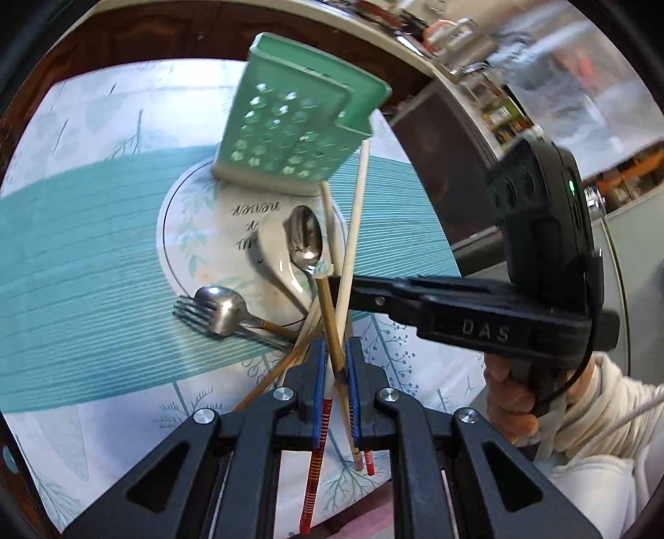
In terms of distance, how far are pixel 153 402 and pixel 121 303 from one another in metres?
0.084

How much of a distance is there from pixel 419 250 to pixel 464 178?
1.588 ft

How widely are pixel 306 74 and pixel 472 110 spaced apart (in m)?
0.831

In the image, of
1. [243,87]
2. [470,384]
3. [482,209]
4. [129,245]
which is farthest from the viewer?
[482,209]

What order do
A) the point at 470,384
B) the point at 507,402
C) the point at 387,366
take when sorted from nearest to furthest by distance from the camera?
1. the point at 507,402
2. the point at 387,366
3. the point at 470,384

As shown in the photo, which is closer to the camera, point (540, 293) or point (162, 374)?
point (540, 293)

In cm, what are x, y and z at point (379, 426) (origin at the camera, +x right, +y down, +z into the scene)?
(1.4, 4.2, 6.6)

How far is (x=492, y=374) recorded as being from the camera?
0.122 metres

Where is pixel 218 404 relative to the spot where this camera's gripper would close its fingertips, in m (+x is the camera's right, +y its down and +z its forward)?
(-0.091, 0.064, 0.047)

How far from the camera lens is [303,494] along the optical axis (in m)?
0.181

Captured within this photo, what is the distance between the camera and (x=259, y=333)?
0.213 m

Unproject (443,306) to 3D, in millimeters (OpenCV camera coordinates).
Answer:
(41, 9, 87)

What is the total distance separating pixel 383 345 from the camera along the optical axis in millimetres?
277

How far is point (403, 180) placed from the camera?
1.314 feet

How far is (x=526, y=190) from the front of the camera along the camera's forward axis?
0.084m

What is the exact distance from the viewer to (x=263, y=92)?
14.6 centimetres

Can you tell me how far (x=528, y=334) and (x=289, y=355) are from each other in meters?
0.178

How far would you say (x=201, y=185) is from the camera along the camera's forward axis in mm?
220

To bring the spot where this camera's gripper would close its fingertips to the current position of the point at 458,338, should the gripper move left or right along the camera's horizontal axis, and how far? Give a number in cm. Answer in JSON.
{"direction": "right", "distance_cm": 4.8}

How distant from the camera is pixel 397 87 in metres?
0.699

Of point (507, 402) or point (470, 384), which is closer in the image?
point (507, 402)

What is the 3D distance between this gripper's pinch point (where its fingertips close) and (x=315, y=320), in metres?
0.092

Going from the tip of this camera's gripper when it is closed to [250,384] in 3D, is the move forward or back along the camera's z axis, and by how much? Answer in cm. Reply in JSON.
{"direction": "forward", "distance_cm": 6.6}

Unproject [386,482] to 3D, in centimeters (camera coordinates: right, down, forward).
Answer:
(6.4, 23.3, 22.6)

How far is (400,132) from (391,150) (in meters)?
0.513

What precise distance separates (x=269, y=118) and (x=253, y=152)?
0.143ft

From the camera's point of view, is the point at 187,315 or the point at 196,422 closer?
the point at 196,422
